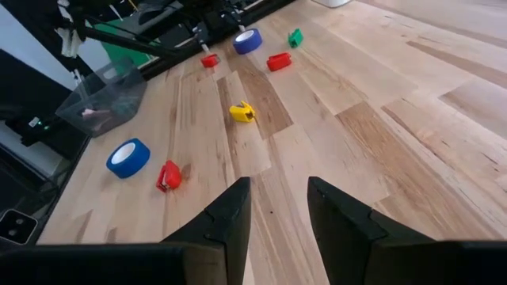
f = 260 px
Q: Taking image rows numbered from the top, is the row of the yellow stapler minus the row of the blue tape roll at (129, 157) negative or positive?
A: Negative.
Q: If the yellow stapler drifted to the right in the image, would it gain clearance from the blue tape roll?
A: Yes.
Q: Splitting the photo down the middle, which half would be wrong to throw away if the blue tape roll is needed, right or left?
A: Left.
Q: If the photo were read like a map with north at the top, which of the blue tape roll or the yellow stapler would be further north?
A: The yellow stapler.
